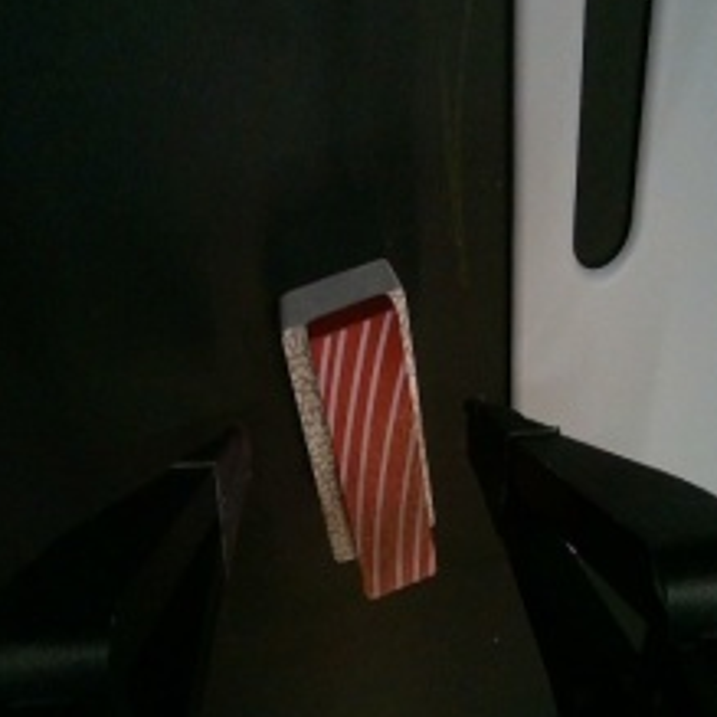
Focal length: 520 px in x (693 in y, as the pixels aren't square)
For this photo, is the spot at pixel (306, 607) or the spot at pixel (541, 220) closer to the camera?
The spot at pixel (541, 220).
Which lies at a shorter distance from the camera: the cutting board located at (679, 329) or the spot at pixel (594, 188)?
The spot at pixel (594, 188).
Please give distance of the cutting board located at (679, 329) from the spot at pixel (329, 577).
About 14.7 cm.
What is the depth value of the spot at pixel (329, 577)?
About 20.1 cm.
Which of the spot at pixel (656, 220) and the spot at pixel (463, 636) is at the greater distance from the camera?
The spot at pixel (463, 636).
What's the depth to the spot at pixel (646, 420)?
About 19.7 cm.
